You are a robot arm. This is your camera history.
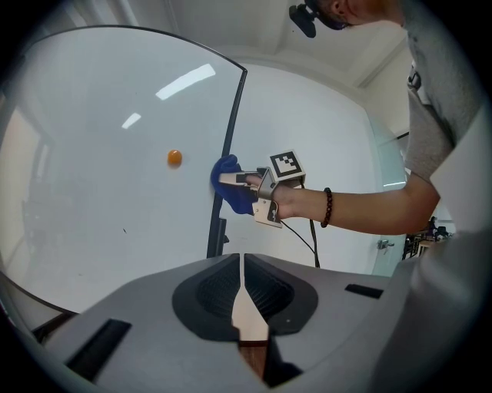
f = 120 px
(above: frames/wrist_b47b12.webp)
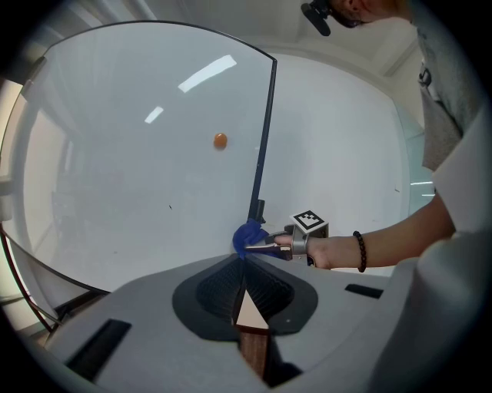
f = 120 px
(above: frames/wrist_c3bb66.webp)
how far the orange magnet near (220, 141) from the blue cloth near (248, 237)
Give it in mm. 236
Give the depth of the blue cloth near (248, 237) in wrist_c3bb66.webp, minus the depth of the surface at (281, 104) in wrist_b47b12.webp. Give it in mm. -463
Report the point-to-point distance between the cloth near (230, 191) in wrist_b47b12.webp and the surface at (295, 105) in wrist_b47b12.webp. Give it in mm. 963
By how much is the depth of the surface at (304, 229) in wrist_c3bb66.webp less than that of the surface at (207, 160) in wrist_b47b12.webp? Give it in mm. 45
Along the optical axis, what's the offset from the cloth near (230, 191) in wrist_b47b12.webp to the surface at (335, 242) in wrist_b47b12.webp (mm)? 424
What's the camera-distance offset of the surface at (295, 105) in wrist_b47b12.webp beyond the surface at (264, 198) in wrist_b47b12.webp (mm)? 505
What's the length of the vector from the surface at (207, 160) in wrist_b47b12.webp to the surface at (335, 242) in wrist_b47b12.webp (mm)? 970
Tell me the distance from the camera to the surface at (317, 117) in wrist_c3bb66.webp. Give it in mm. 630
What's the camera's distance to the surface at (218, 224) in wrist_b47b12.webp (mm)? 292
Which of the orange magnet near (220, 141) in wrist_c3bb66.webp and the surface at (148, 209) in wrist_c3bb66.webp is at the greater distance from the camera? orange magnet near (220, 141) in wrist_c3bb66.webp
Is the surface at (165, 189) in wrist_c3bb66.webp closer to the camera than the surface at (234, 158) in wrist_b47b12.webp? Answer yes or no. Yes
